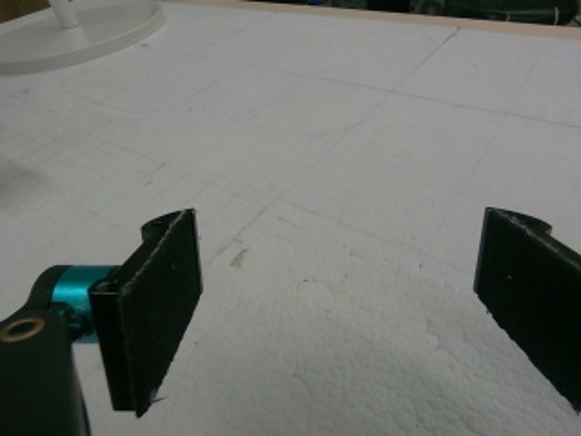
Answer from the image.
### I'm trying to figure out if pixel x=512, y=108 or pixel x=128, y=118 is closer to the camera. Which? Use a full sentence.
Between pixel x=512, y=108 and pixel x=128, y=118, the one that comes first in depth is pixel x=512, y=108.

### How far is pixel x=28, y=235 from where the picture was taken? Use a full sentence.
From where the picture was taken, pixel x=28, y=235 is about 7.7 in away.

### Checking: how far is pixel x=202, y=327 from my camera right now? Use a full sentence.
From where the picture was taken, pixel x=202, y=327 is about 5.6 in away.

### How far does the camera sit from pixel x=487, y=336? Use a full sentence.
From the viewpoint of this photo, pixel x=487, y=336 is 4.9 in away.

### Estimate the camera's range to pixel x=82, y=246. Use a full sentence.
In this image, the depth of pixel x=82, y=246 is roughly 7.3 in.

### Find the distance between pixel x=82, y=329 and the camera. Use a full sentence.
The depth of pixel x=82, y=329 is 2.7 in.

